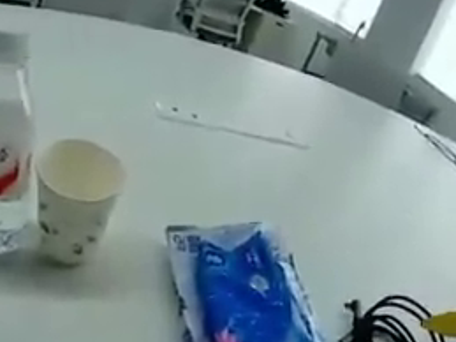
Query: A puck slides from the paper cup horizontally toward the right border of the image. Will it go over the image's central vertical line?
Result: yes
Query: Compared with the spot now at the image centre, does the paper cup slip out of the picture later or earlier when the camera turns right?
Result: earlier
